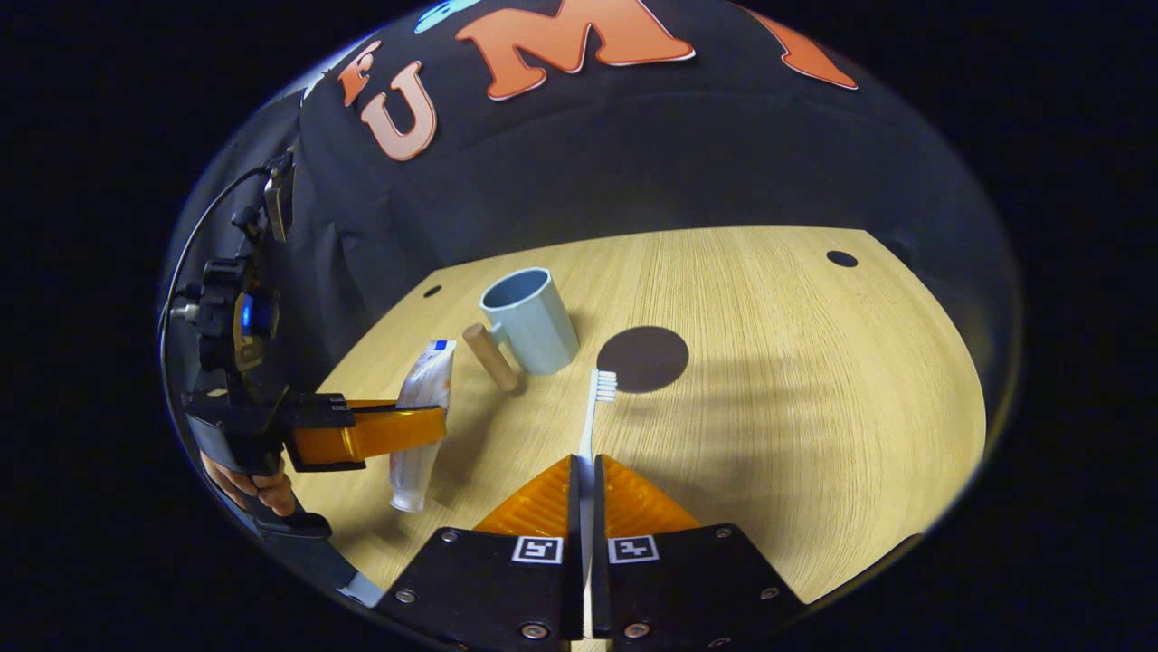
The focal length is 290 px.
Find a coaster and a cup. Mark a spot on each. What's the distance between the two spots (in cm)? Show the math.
Coaster: pixel (644, 359), depth ≈ 28.3 cm
Cup: pixel (531, 319), depth ≈ 25.5 cm
Gap in the image plane ≈ 11.5 cm
Depth gap = 28.3 − 25.5 = 2.8 cm
Distance = √(gap in the image plane² + depth gap²) = √(11.5² + 2.8²) = 11.8 cm
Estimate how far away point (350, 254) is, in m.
0.716
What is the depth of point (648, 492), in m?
0.100
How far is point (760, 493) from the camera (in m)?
0.145
